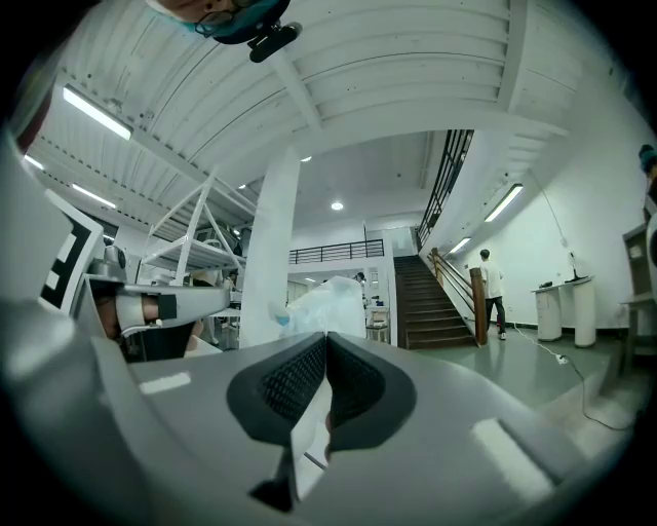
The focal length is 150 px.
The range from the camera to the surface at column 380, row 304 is 112in.
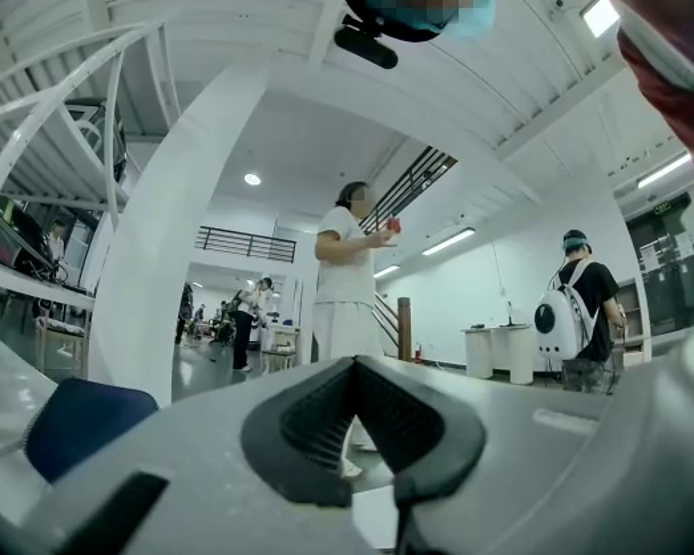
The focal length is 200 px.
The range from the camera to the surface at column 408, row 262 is 195in.
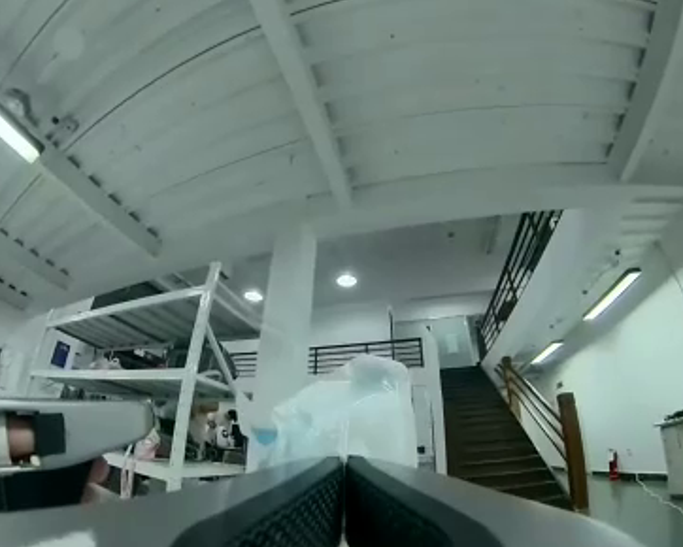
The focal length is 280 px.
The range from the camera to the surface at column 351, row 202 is 80in.
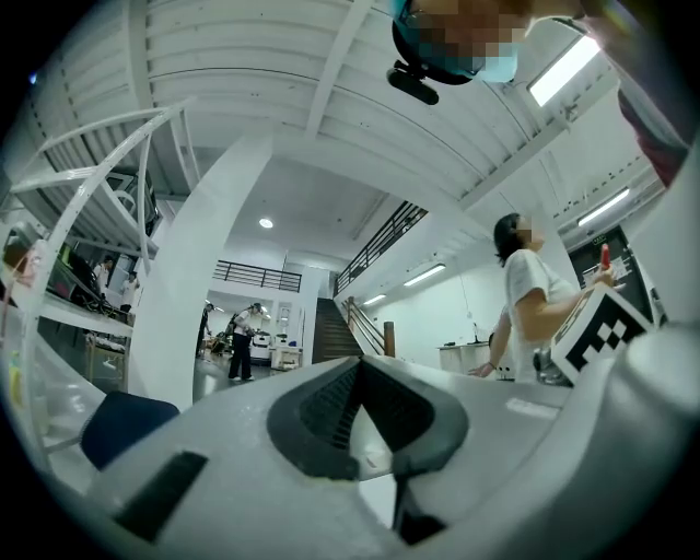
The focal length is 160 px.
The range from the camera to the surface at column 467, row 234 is 102in.
